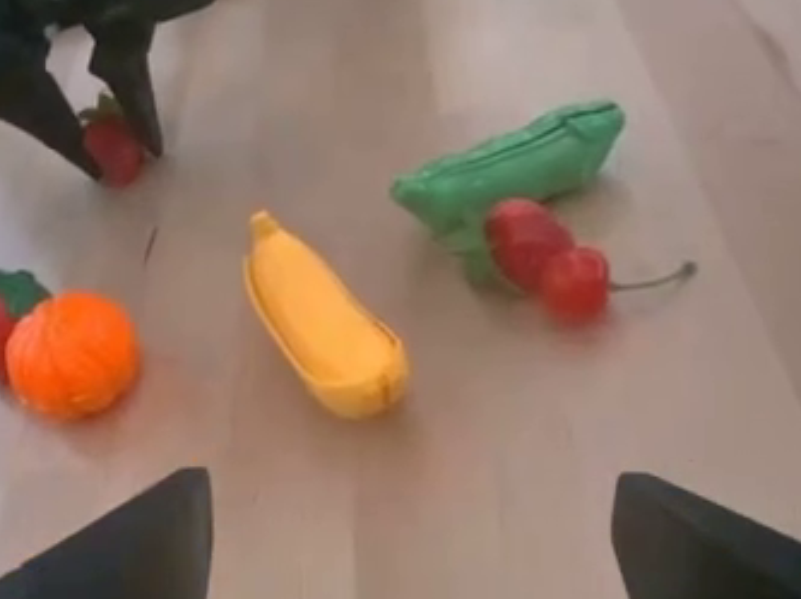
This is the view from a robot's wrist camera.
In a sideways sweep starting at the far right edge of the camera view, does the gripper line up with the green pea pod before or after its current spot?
before
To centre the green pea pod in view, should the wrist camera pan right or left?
right
